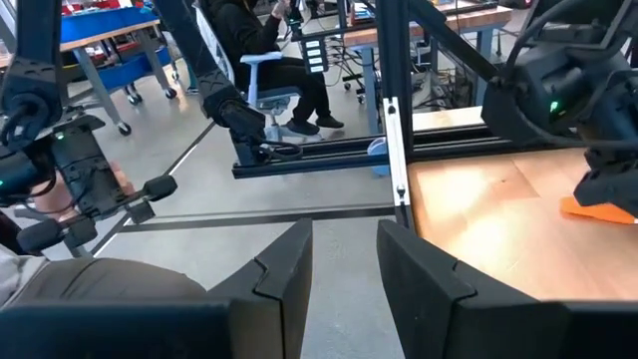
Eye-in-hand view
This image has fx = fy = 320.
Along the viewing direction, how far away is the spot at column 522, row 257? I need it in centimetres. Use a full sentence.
Seen from the camera, the spot at column 522, row 257 lies at a depth of 31.6 centimetres.

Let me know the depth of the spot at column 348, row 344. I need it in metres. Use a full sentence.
The spot at column 348, row 344 appears at a camera distance of 1.135 metres.

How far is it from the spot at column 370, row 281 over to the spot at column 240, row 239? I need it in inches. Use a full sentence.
A string stretched from the spot at column 370, row 281 to the spot at column 240, row 239 would measure 29.6 inches.

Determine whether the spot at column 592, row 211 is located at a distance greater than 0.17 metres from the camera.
Yep.

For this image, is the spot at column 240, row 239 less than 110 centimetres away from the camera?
Nope.

